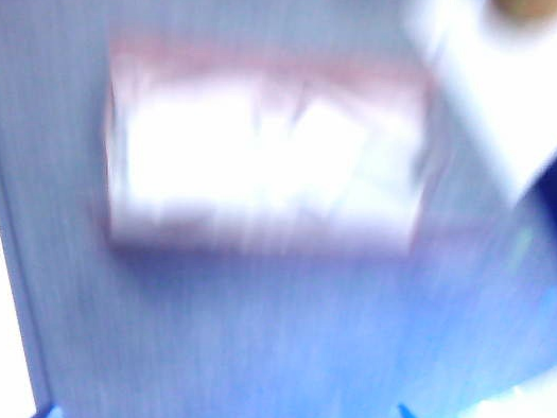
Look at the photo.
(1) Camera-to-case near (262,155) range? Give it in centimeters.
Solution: 25.2 centimetres
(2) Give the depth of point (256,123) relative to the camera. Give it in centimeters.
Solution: 25.8 centimetres
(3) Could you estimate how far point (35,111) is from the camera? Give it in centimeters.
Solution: 23.2 centimetres
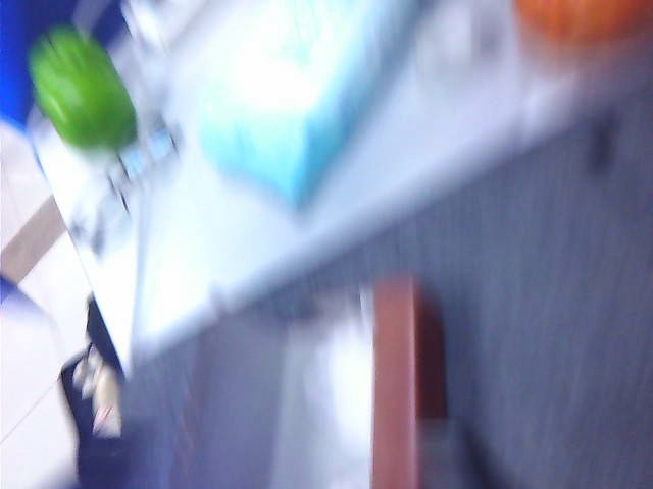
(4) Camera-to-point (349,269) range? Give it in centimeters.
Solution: 26.2 centimetres
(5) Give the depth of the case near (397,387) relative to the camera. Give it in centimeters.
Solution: 18.4 centimetres
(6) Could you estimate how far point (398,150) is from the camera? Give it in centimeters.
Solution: 31.0 centimetres
